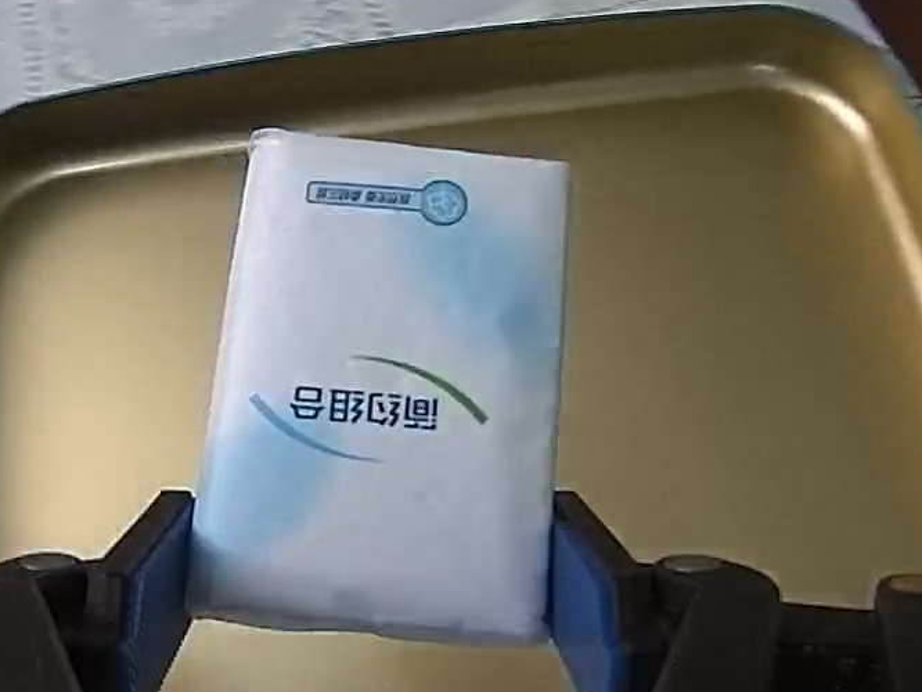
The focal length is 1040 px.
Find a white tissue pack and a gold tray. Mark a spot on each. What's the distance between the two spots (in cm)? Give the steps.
White tissue pack: at (386, 375), depth ≈ 13.5 cm
Gold tray: at (793, 388), depth ≈ 28.1 cm
Gap in the image plane ≈ 12.2 cm
Depth gap = 28.1 - 13.5 = 14.6 cm
Distance = sqrt(gap in the image plane^2 + depth gap^2) = sqrt(12.2^2 + 14.6^2) = 19.0 cm
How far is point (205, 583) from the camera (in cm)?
12.6
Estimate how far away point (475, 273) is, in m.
0.140
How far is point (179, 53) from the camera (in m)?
0.370
